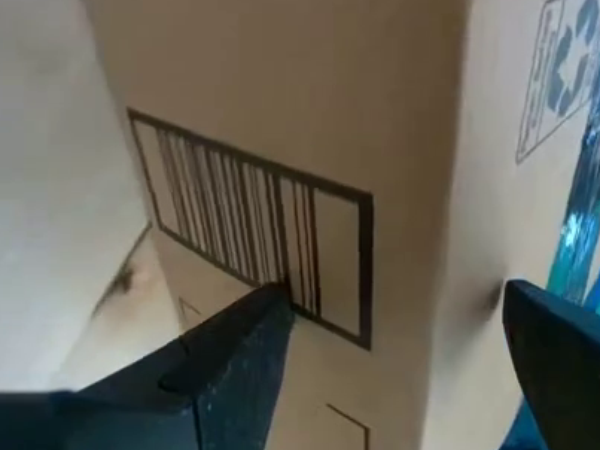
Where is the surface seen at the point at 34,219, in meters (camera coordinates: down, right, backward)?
(-0.001, -0.067, -0.127)

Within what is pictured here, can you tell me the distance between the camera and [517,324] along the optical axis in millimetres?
87

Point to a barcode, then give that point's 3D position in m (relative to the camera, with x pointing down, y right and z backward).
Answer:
(253, 233), at (0.002, -0.010, -0.104)

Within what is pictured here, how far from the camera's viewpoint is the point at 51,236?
0.13 metres

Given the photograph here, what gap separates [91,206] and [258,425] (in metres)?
0.08

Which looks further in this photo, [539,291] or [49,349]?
[49,349]

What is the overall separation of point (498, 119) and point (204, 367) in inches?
2.23

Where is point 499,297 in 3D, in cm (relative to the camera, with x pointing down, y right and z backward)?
(1.6, 4.3, -10.1)

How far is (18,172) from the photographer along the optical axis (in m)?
0.12

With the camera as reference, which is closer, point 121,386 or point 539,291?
point 121,386

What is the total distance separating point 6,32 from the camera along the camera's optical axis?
0.11 meters

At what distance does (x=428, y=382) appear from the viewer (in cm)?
9.0

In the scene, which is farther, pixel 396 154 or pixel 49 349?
pixel 49 349

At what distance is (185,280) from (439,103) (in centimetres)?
9.9

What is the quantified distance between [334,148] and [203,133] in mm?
35

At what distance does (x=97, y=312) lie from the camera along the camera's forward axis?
5.90 inches

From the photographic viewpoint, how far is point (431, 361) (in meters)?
0.09

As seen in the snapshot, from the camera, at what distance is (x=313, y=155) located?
0.268 feet
